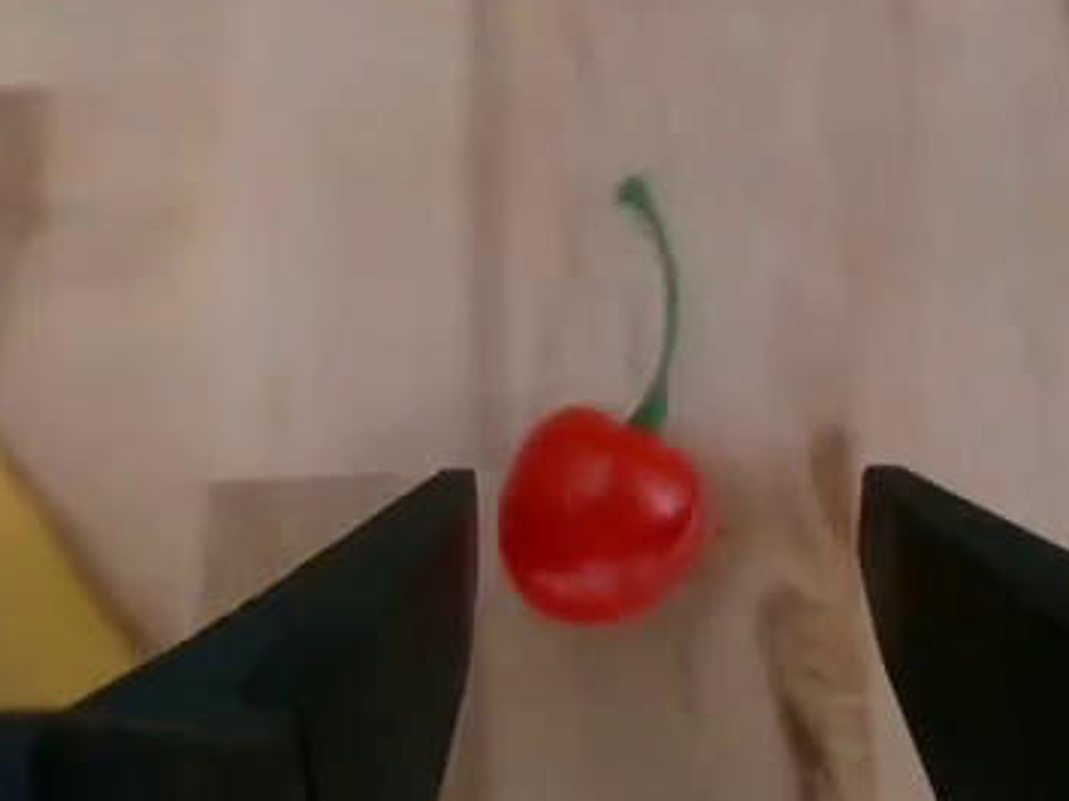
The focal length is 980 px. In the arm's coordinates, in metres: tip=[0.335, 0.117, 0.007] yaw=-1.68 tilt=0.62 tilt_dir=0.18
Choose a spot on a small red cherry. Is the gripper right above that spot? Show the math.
Small red cherry: at (602, 515)
Spot straight below the gripper: (684, 512)
Error right in the image ≈ -0.009 m
Error up in the image ≈ -0.001 m
Image right, in the arm's axes = (cos(yaw), sin(yaw)) = (cos(-1.68), sin(-1.68)) = (-0.109, -0.994)
Image up, in the arm's axes = (-sin(yaw), cos(yaw)) = (0.994, -0.109)
Move = error right × image right + error up × image up = -0.009 × (-0.109, -0.994) + (-0.001) × (0.994, -0.109) = (0.000, 0.009) m
Goal = tip + move = (0.335, 0.117) + (0.000, 0.009) = (0.335, 0.126) m
Distance to move = √(0.000² + 0.009²) = 0.009 m
Lined up (within 0.02 m)? 0.009 < 0.02, so yes
